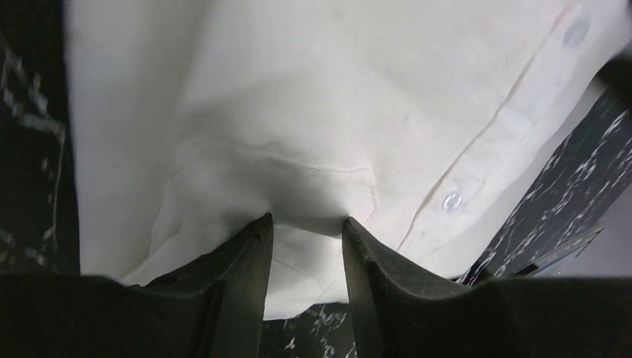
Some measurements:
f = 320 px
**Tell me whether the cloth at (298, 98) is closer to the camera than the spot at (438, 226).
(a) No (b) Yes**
(b) Yes

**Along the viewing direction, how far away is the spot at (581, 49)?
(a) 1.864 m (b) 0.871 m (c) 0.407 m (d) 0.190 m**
(d) 0.190 m

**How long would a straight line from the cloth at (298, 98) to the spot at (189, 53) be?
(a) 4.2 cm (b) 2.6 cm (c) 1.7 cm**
(a) 4.2 cm

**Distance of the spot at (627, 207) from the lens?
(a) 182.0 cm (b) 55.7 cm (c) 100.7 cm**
(b) 55.7 cm

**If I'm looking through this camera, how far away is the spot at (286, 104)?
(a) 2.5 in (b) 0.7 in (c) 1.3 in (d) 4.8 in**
(d) 4.8 in

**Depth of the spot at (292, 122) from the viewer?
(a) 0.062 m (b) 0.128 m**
(b) 0.128 m

